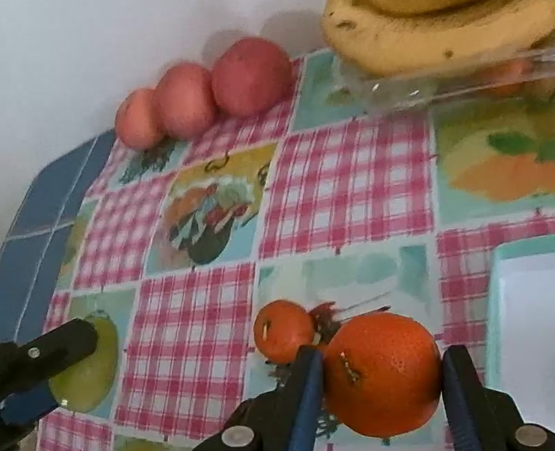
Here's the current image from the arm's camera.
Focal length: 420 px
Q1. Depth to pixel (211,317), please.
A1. Approximately 29.2 centimeters.

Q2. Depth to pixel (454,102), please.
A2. Approximately 28.0 centimeters.

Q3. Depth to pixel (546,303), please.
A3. Approximately 17.6 centimeters.

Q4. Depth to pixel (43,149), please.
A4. Approximately 66.1 centimeters.

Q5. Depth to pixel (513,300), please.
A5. Approximately 18.7 centimeters.

